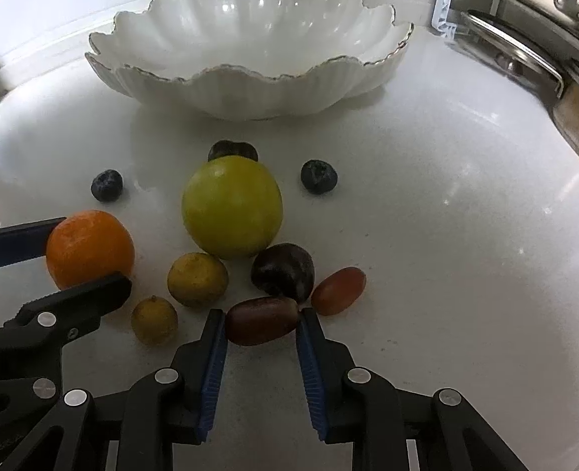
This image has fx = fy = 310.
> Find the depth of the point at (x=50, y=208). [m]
0.171 meters.
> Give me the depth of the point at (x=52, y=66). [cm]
30.6 centimeters.
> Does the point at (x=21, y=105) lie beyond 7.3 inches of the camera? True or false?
True.
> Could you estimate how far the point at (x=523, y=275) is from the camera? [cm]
15.9 centimeters.
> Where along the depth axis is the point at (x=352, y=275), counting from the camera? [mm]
142 millimeters.
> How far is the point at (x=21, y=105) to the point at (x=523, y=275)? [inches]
21.4 inches.
